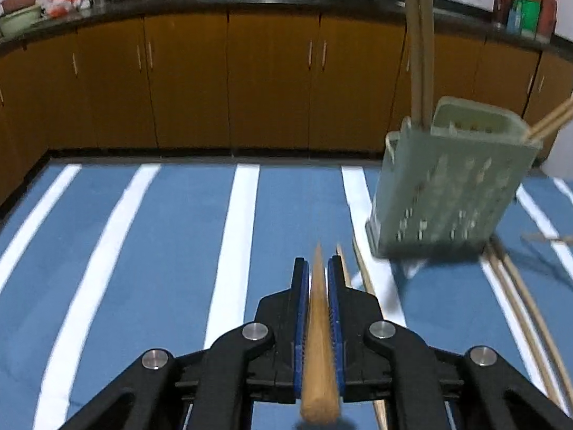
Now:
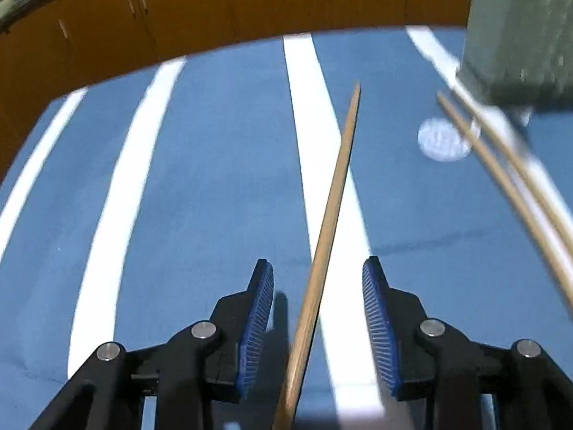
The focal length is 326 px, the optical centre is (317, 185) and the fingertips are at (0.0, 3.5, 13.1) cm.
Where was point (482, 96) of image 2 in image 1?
[377, 250]
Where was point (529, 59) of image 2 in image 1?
[422, 225]
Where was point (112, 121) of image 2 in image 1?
[94, 211]
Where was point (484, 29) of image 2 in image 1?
[384, 198]
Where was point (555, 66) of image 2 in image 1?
[451, 229]
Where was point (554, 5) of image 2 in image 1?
[447, 183]
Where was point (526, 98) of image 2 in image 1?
[420, 253]
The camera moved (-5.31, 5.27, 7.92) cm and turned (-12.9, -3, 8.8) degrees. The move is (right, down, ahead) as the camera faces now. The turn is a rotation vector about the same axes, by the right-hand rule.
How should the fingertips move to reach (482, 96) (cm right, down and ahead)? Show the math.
Match in image 1: (377, 250)
Lens distortion: too large to triangulate
Estimated depth ≈ 22.6 cm
Right of the camera ≈ 12.9 cm
Down from the camera ≈ -7.0 cm
From the fingertips = (right, down, depth) - fingertips = (12.9, -7.0, 22.6) - (0.0, 3.5, 13.1) = (12.9, -10.5, 9.5) cm
Would the fingertips close on that exact spot? no
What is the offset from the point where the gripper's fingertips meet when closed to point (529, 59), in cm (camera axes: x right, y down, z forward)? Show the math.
Match in image 1: (422, 225)
Lens distortion: too large to triangulate
Estimated depth ≈ 19.6 cm
Right of the camera ≈ 16.1 cm
Down from the camera ≈ -9.5 cm
From the fingertips = (right, down, depth) - fingertips = (16.1, -9.5, 19.6) - (0.0, 3.5, 13.1) = (16.1, -13.0, 6.5) cm
Would the fingertips close on that exact spot? no
